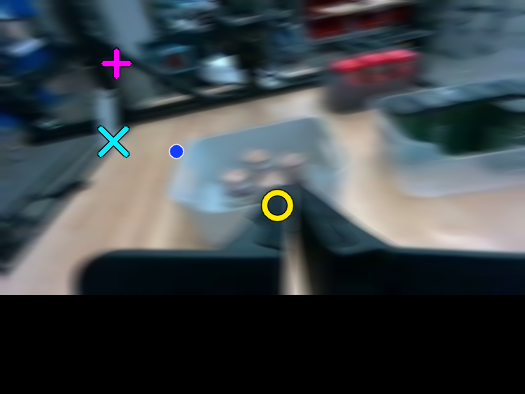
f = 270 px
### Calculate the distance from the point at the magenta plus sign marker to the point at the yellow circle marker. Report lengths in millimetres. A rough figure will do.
They're about 727 mm apart.

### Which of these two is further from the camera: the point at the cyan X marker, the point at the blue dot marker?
It's the point at the cyan X marker.

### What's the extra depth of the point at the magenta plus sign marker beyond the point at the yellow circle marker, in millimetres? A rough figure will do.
About 577 mm.

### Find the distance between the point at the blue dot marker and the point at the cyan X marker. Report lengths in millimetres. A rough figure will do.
Looks like 209 mm.

